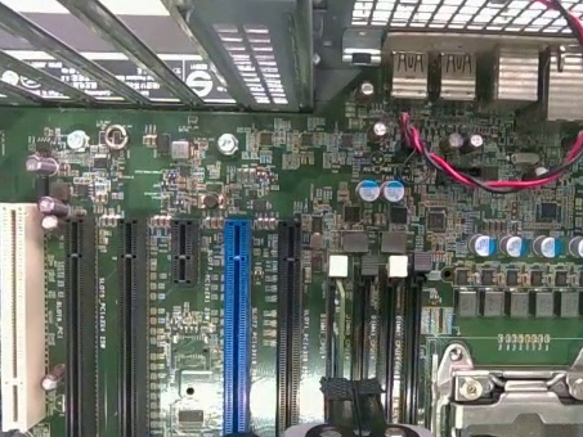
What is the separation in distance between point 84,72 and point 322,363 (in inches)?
5.28

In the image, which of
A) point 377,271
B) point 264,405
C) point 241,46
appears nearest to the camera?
point 241,46

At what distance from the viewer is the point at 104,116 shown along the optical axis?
20.5 cm

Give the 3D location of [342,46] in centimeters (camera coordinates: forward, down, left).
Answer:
(17.6, -5.9, -1.8)

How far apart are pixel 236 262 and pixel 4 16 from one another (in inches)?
4.32

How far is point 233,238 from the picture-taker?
0.195 metres

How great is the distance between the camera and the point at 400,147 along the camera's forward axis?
7.83 inches

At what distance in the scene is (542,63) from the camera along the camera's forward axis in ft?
0.562

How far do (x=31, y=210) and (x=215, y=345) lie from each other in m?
0.086

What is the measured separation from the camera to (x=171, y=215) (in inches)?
8.05

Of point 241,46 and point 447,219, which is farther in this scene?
point 447,219

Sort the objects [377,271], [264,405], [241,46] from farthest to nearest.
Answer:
1. [264,405]
2. [377,271]
3. [241,46]

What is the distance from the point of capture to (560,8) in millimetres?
95

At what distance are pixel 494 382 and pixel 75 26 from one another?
0.187 meters

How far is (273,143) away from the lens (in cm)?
20.3

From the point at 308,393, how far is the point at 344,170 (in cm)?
9.1

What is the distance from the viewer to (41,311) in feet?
0.672

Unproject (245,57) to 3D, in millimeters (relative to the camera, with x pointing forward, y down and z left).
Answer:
(131, -41, 12)

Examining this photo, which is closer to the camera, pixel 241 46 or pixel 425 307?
pixel 241 46

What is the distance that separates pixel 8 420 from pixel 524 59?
229 millimetres

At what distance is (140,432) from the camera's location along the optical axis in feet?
0.662

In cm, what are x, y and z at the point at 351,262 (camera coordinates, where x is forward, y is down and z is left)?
(20.0, 1.8, -2.4)

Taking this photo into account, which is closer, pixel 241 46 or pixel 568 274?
pixel 241 46
